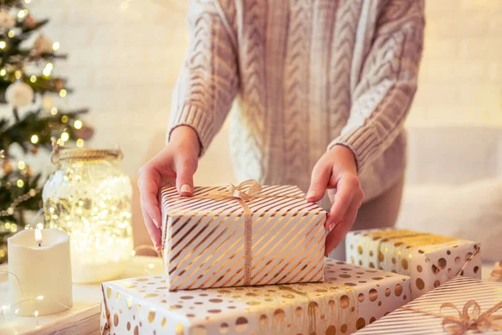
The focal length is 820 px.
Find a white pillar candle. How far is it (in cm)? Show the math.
Position in the image: (39, 272)
Opposite edges: (39, 230), (39, 315)
Span in pixels = 315 - 230 = 85 px
Physical span: about 12.5 cm
Distance = focal length * physical span / span in pixels = 820 * 12.5 / 85 = 120.6 cm
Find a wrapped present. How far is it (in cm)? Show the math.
Position in the image: (242, 237)
Opposite edges: (163, 237), (324, 235)
Span in pixels = sqrt((324 - 163)^2 + (237 - 235)^2) = 161 px
Physical span: about 22.1 cm
Distance = focal length * physical span / span in pixels = 820 * 22.1 / 161 = 112.6 cm
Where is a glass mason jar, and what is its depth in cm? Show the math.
Position in the image: (90, 210)
Opposite edges: (77, 148), (105, 279)
Span in pixels = sqrt((105 - 77)^2 + (279 - 148)^2) = 134 px
Physical span: about 24.4 cm
Distance = focal length * physical span / span in pixels = 820 * 24.4 / 134 = 149.3 cm
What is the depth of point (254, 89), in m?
1.677
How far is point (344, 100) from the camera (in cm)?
170.2
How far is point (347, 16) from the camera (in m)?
1.664
